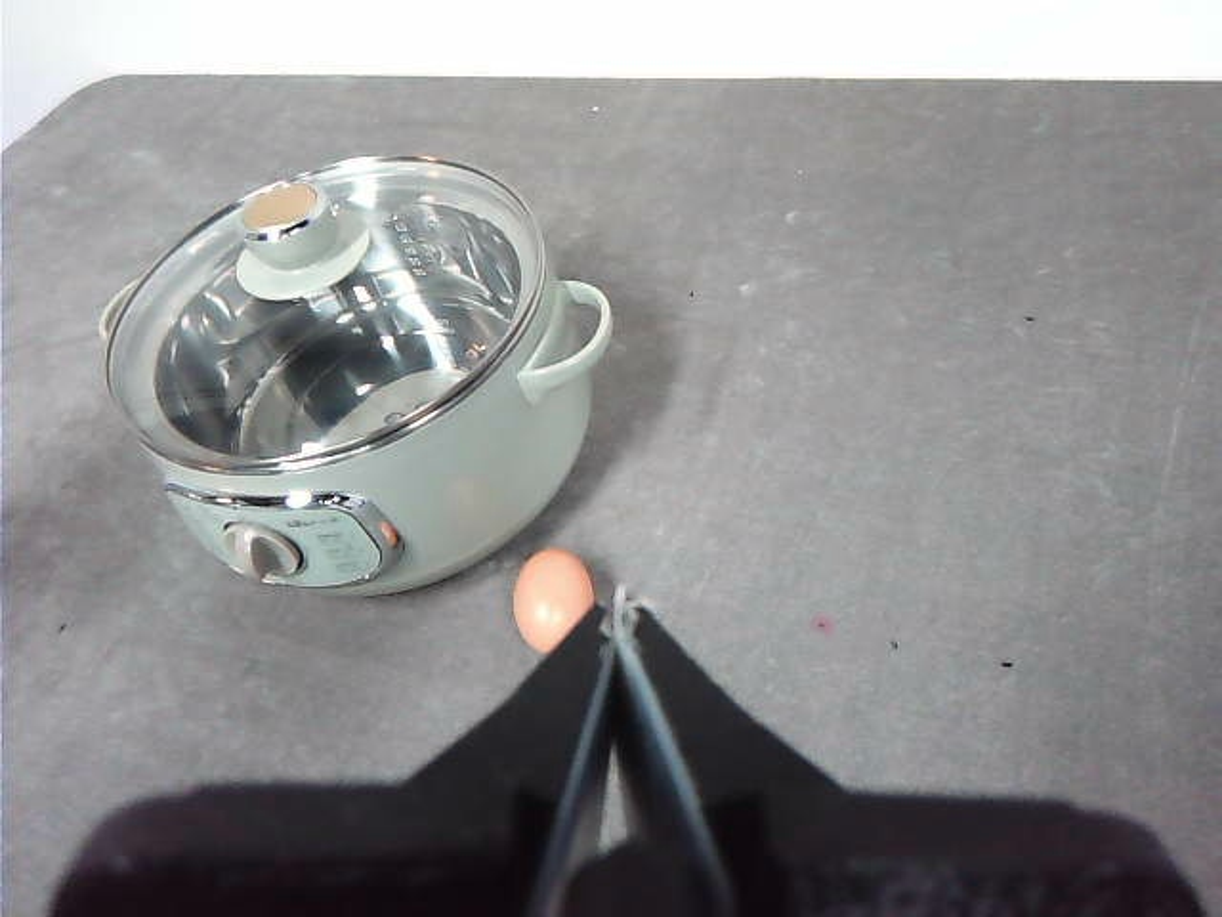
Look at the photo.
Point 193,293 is 4.8 inches above the table.
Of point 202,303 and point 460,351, point 460,351 is lower.
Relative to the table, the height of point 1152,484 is 0.0 inches.
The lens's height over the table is 16.6 inches.
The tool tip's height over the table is 11.9 inches.
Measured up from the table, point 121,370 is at 5.0 inches.
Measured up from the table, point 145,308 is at 5.1 inches.
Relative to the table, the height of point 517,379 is 4.6 inches.
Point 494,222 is 4.9 inches above the table.
